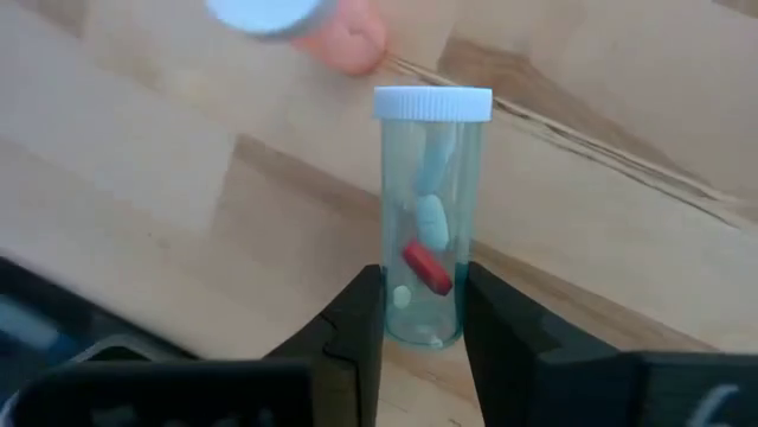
I want to know how far the pink bottle is from the camera. Answer in inches. Return JSON.
Answer:
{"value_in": 4.3}
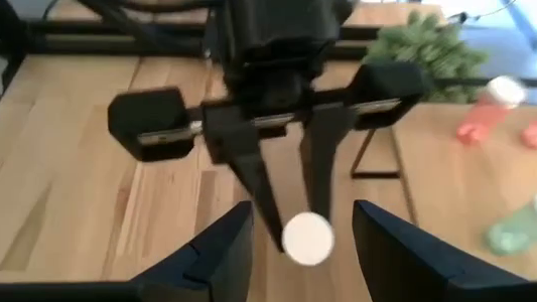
I want to know how far the pink bottle at (503, 95) is from the camera. Answer in inches. Return JSON.
Answer:
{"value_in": 10.0}
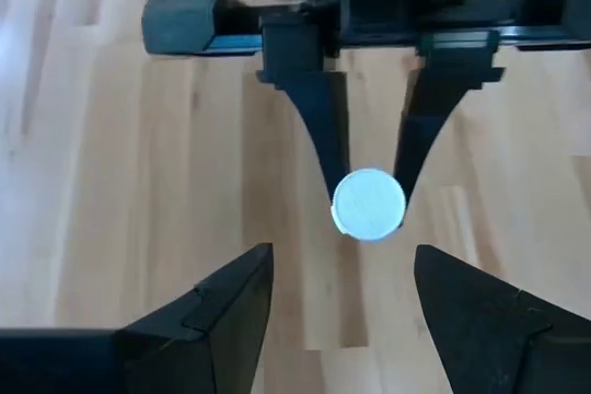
I want to know how far the white ribbed cap is from the camera. Answer in inches. Return JSON.
Answer:
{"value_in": 4.8}
